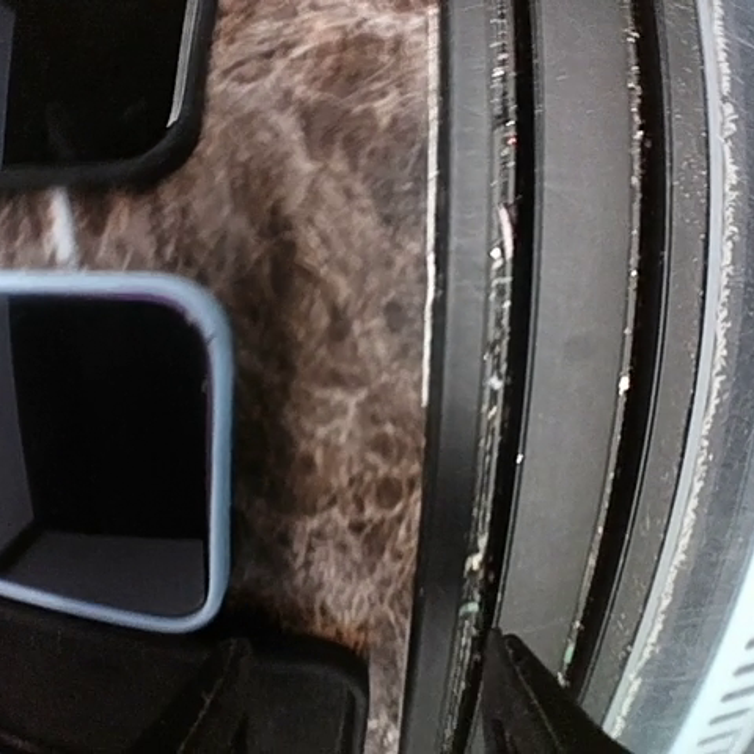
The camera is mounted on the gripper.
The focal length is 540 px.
How far apart are the fingertips and the phone @ x=51, y=407 in cm? Reply in plain English.
7.9 centimetres from the fingertips.

